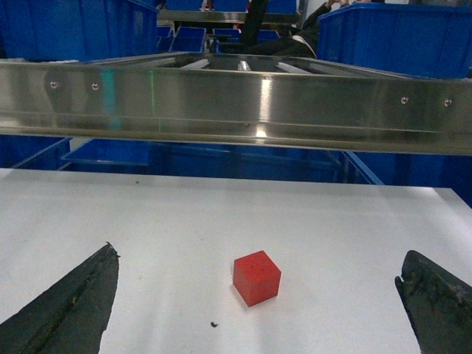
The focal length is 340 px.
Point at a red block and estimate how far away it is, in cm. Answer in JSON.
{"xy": [256, 275], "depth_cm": 32.5}
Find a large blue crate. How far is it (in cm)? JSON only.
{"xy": [399, 41], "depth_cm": 87.7}
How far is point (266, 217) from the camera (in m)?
0.47
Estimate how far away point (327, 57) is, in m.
1.12
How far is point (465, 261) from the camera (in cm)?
41.6
